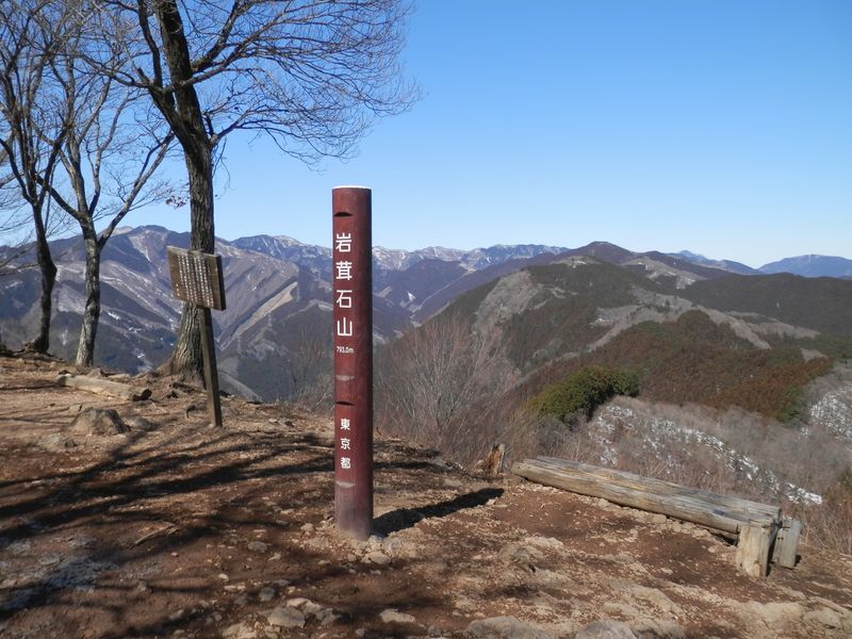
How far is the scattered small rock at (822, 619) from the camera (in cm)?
310.0
